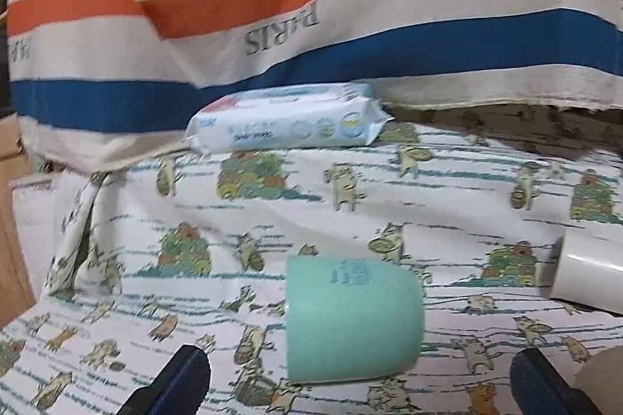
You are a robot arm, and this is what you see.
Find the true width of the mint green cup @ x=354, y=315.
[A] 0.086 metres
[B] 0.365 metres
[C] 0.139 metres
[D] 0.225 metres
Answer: [A] 0.086 metres
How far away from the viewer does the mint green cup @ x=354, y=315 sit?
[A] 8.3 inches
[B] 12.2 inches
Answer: [A] 8.3 inches
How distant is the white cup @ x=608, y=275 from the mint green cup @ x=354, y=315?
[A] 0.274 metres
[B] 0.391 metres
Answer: [A] 0.274 metres
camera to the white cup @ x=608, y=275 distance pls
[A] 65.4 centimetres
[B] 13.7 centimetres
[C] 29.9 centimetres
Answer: [C] 29.9 centimetres
